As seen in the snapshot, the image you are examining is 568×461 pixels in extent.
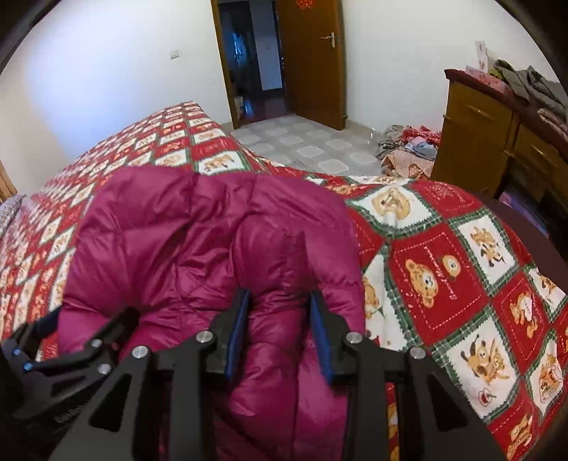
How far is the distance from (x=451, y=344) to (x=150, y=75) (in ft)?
7.57

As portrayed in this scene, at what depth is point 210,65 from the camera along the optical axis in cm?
146.9

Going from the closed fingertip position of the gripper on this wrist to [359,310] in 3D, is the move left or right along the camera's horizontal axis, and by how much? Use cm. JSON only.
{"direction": "right", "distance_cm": 4.1}

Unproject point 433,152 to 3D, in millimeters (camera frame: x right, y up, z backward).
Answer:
(814, 469, -846)

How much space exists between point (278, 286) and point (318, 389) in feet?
0.17

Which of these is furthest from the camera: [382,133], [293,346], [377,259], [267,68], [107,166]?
[267,68]

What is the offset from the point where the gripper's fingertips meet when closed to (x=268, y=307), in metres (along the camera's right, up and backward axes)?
(-0.006, 0.006, 0.031)

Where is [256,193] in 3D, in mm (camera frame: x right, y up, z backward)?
(-14, 32, -139)

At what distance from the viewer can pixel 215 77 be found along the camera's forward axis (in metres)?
1.58

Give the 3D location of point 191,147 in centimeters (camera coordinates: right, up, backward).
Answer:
(-18.6, 20.3, -41.1)

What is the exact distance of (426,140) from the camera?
0.92 metres

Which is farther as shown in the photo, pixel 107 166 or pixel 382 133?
pixel 382 133

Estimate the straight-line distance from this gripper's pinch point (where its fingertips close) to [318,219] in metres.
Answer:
0.06

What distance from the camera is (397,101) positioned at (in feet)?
3.71

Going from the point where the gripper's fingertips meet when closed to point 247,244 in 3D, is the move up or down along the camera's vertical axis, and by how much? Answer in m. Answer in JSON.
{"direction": "up", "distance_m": 0.035}

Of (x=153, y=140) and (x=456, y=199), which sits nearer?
(x=456, y=199)

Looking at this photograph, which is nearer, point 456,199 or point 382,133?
point 456,199

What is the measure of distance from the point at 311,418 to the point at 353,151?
171.1 centimetres

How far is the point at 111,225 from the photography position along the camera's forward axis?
124mm

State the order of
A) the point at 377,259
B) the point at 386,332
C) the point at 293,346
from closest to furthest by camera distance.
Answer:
the point at 293,346 → the point at 386,332 → the point at 377,259

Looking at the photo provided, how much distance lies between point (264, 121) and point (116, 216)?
7.983 ft

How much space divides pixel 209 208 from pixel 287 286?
69 mm

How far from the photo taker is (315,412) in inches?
2.68

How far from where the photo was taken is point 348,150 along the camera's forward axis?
1.50 m

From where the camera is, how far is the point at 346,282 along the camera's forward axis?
0.374 ft

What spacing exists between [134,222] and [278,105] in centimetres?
319.9

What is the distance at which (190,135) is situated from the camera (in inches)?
18.65
